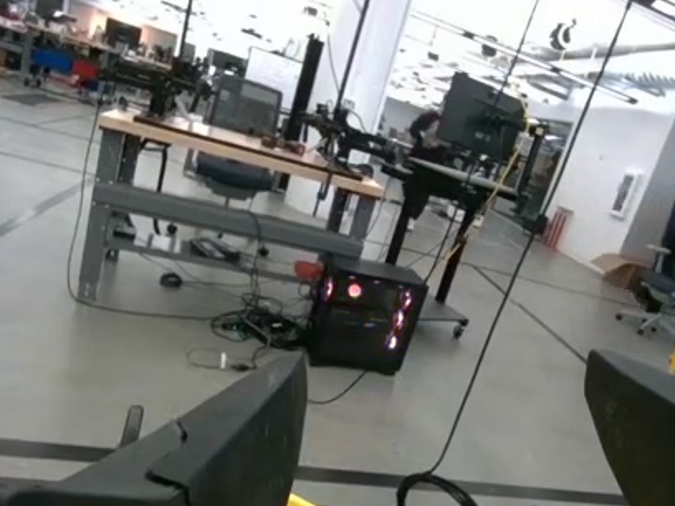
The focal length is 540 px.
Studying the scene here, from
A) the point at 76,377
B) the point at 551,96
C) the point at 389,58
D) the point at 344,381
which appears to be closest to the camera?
the point at 76,377

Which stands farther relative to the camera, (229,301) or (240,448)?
(229,301)

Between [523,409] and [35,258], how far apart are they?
2583 millimetres

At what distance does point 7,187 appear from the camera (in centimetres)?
377.2

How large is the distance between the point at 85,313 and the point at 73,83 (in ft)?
14.329

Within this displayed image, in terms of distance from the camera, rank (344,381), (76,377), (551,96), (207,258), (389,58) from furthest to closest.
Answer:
(551,96)
(389,58)
(207,258)
(344,381)
(76,377)

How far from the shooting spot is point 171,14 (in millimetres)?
4910

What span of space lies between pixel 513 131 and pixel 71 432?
100.51 inches

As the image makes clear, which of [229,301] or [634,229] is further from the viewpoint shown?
[634,229]

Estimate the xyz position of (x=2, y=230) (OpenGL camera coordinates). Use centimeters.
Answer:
(-180.2, 11.7, -310.1)

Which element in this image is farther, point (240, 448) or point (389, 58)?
point (389, 58)

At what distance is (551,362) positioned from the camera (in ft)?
10.811

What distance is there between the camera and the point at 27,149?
14.561 feet

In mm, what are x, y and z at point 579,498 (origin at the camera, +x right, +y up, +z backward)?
(960, -974, -1987)

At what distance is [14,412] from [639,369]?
2040mm

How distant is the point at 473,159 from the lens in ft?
9.805

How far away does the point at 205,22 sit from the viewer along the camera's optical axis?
15.471 feet

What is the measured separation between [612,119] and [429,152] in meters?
3.574

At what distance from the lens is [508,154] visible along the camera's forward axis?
3.012m

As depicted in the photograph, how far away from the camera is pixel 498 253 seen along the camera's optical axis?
17.502ft

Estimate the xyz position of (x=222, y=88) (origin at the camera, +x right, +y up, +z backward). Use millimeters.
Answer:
(-585, 851, -2889)

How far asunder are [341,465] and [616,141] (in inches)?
198.68

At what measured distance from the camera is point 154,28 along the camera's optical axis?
495.9 cm
